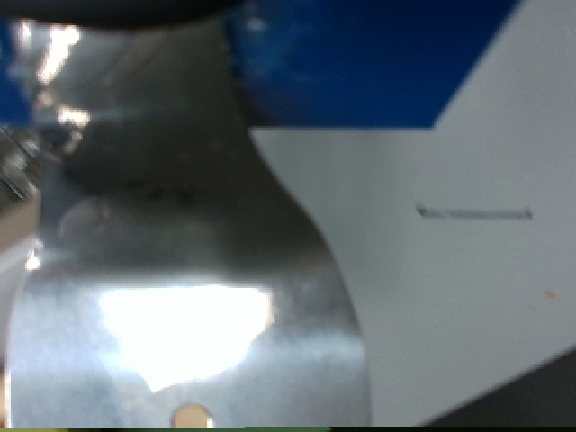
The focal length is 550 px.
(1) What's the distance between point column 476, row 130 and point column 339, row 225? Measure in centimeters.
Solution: Approx. 5.7 centimetres
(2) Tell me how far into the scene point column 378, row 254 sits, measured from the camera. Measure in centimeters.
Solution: Approx. 20.8 centimetres
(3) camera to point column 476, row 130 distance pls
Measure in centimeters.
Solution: Approx. 18.7 centimetres
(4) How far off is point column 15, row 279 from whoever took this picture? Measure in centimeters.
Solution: Approx. 19.0 centimetres
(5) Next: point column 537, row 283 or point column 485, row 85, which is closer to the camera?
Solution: Point column 485, row 85
